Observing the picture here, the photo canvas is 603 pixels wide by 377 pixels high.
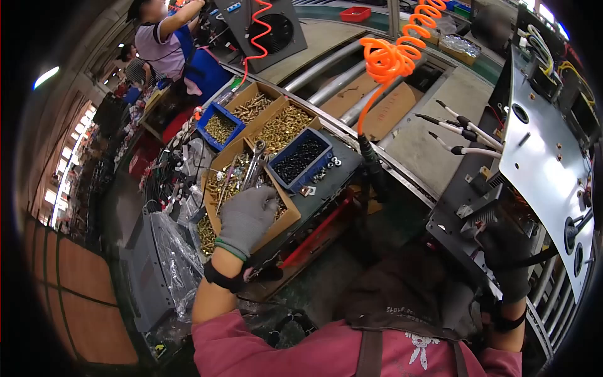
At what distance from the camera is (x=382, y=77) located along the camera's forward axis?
0.799 feet

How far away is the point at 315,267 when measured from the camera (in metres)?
1.107

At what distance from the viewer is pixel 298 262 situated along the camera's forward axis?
30.43 inches

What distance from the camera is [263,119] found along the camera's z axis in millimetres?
518

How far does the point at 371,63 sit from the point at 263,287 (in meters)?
0.893

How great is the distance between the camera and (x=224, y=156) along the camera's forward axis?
493 mm

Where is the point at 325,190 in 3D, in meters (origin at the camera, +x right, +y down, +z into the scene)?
(0.029, 0.004, 0.437)

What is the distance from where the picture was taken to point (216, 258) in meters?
0.251

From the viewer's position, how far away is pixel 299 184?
447 millimetres

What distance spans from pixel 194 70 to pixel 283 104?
65.3 centimetres

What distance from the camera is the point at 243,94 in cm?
57.8

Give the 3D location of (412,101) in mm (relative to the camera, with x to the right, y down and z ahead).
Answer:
(399, -349, 643)

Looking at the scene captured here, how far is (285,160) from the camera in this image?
18.27 inches

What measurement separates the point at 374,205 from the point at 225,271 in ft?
2.998

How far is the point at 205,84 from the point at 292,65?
1.471 feet

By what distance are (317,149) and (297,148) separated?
5.7 cm

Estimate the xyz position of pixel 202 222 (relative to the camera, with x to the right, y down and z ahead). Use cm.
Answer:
(-30.4, 9.4, 46.6)

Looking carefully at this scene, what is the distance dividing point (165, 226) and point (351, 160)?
520mm
